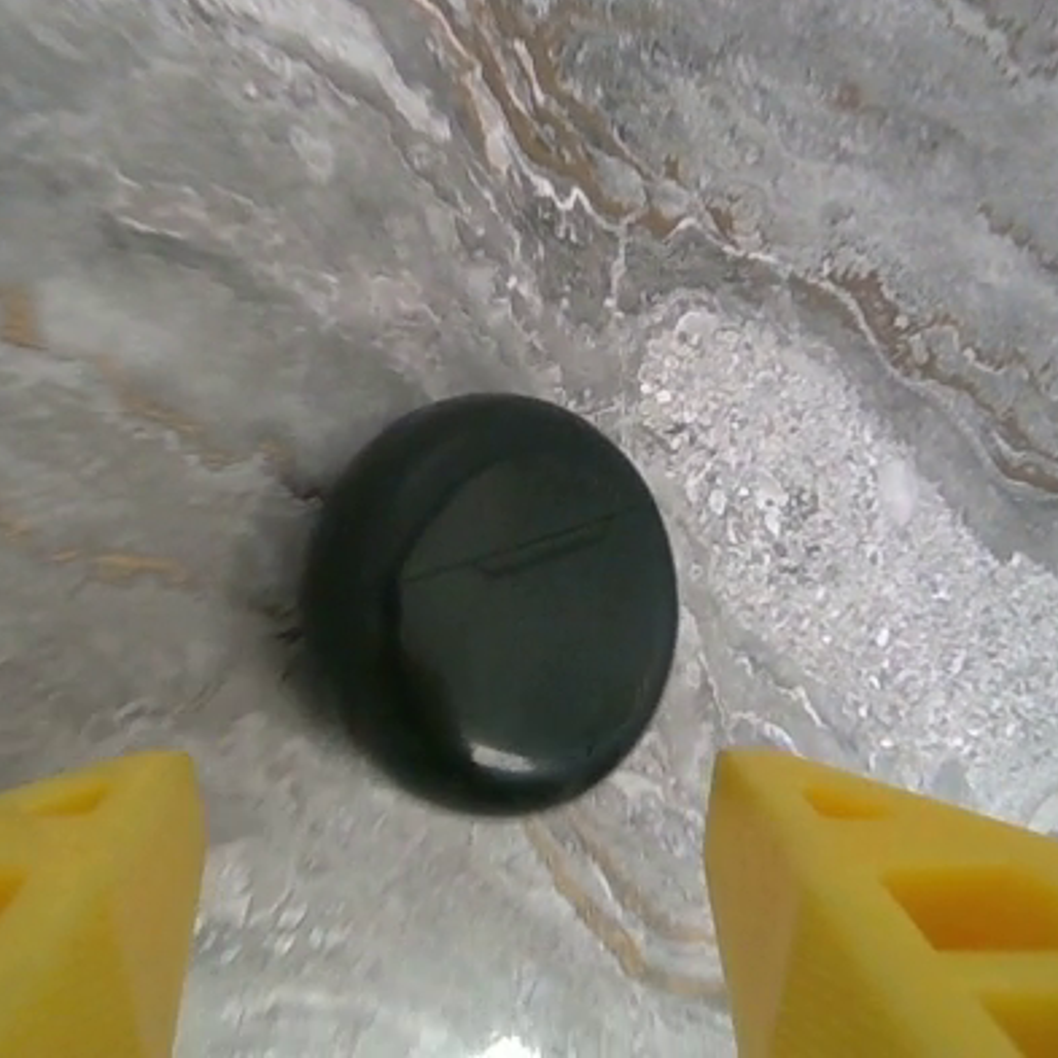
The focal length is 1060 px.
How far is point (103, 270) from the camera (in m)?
0.117
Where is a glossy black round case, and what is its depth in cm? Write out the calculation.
Position in the image: (494, 601)
Edge pixels: (488, 394), (488, 811)
Apparent span = 811 - 394 = 417 px
Actual span ≈ 4.6 cm
Distance = focal length · actual span / apparent span = 1060 · 4.6 / 417 = 11.7 cm
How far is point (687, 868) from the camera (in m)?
0.152
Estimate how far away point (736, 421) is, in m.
0.170
